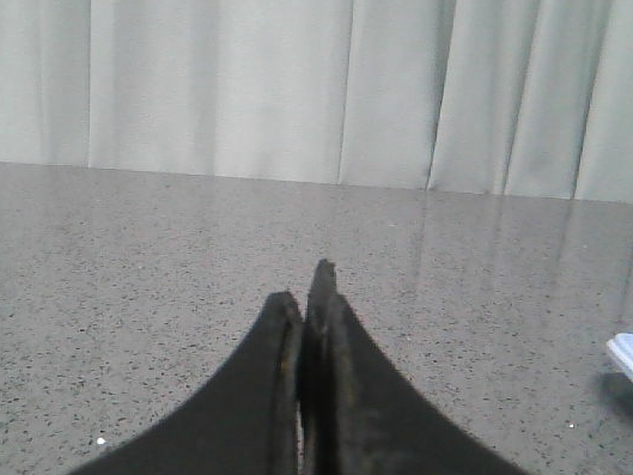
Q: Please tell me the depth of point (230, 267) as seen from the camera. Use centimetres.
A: 46.6
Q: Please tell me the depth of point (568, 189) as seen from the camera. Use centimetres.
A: 78.9
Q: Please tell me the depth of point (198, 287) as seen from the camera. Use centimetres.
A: 42.5
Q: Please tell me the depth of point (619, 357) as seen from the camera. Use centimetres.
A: 30.7
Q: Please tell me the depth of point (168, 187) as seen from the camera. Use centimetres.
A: 68.3
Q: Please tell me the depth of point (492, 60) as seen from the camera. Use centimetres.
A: 71.1
